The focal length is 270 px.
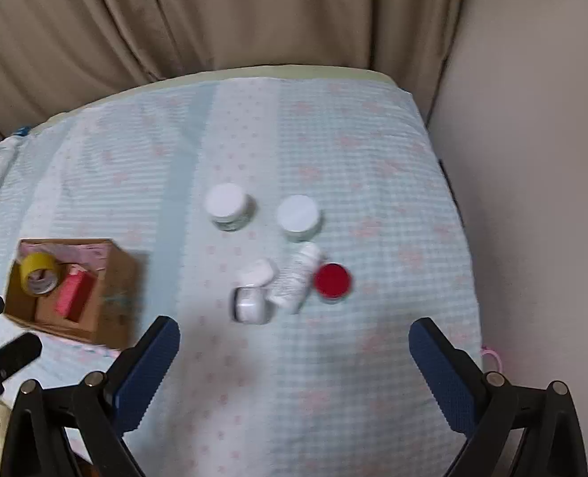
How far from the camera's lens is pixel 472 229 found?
0.592 m

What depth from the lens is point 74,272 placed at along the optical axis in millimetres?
390

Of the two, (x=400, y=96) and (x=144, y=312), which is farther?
(x=400, y=96)

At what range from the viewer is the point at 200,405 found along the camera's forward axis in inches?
13.18

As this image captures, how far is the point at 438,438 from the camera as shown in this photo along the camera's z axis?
28.3 centimetres

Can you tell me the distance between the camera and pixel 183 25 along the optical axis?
1.991ft

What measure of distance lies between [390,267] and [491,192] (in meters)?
0.358

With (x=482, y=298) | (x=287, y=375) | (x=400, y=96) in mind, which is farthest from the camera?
(x=400, y=96)

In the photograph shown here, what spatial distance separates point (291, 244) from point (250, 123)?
1.012ft

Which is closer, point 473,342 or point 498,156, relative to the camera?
point 473,342

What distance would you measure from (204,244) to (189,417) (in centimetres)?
29.1

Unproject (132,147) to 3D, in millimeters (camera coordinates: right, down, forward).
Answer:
(-402, -229, 565)

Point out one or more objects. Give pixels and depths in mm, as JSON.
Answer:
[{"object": "bed", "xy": [336, 405], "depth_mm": 328}]

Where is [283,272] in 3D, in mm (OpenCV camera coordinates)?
(-16, 49, 394)

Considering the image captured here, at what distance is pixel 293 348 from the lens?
1.225 feet

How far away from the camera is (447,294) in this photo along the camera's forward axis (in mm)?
395

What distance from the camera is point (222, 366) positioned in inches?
14.33

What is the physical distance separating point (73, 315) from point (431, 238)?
67.7 cm
